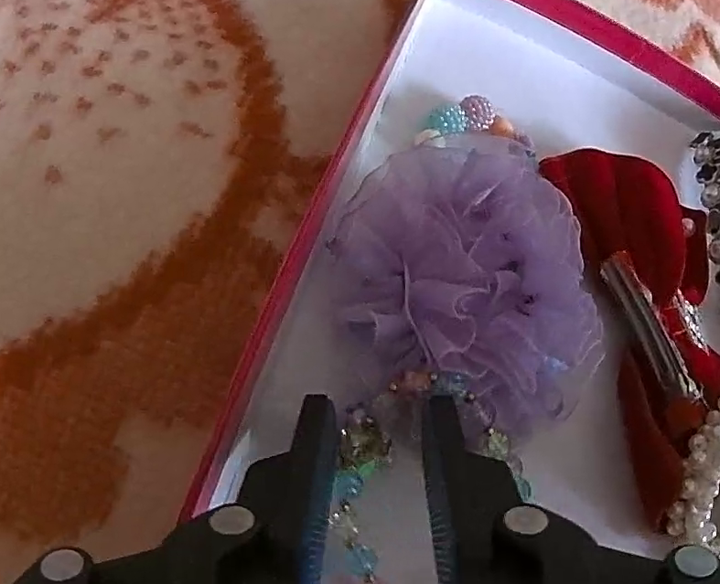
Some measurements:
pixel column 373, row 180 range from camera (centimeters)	14.7
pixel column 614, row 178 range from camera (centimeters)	17.7
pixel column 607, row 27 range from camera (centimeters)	20.9
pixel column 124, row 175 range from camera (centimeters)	15.7
